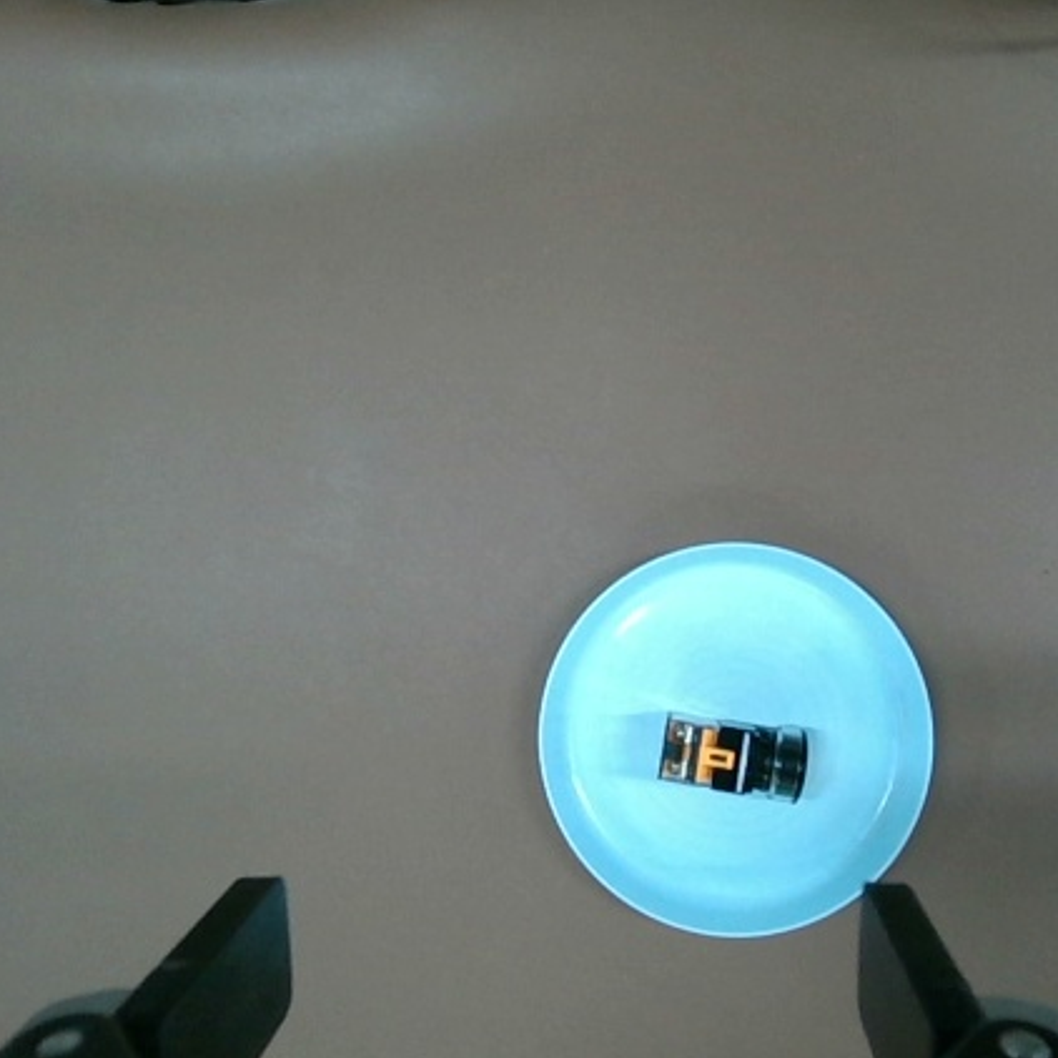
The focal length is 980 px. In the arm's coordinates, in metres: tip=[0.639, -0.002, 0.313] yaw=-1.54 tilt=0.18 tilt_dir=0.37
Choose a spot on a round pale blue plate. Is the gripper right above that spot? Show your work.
Round pale blue plate: pixel (753, 633)
Going straight down, the gripper lands at: (654, 744)
Error right in the picture: about 0.050 m
Error up in the picture: about 0.053 m
Picture right, in the arm's axes = (cos(yaw), sin(yaw)) = (cos(-1.54), sin(-1.54)) = (0.031, -1.000)
Picture up, in the arm's axes = (-sin(yaw), cos(yaw)) = (1.000, 0.031)
Move = error right * picture right + error up * picture up = 0.050 * (0.031, -1.000) + 0.053 * (1.000, 0.031) = (0.055, -0.048) m
Target = tip + move = (0.639, -0.002) + (0.055, -0.048) = (0.694, -0.050) m
Length of the move = sqrt(0.055^2 + (-0.048)^2) = 0.073 m
Lined up (within 0.02 m)? 0.073 >= 0.02, so no
